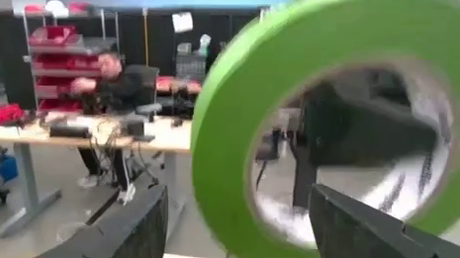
Lateral offset direction of the green tape roll relative to the TCP: left or right? Answer in JSON. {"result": "right"}
Using the camera on my hand, how far up or down is the green tape roll from where I point? Use centimeters. Answer in JSON. Count up as positive. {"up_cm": 5.5}
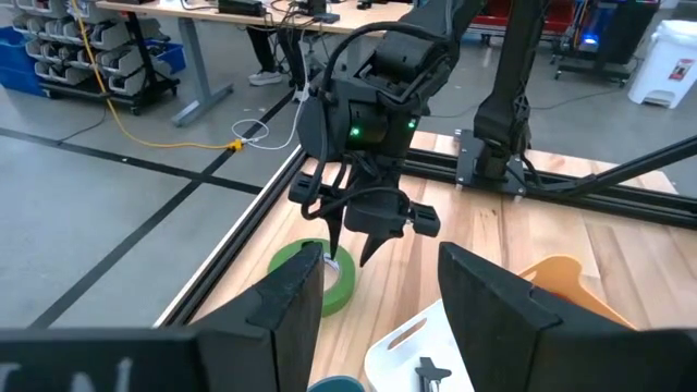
Lateral offset direction of the green tape roll relative to the TCP: left or right? Answer in JSON. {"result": "left"}
Using the camera on my hand, how far up or down is the green tape roll from where I point? Use centimeters. Answer in JSON. Count up as positive. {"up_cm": -21.6}
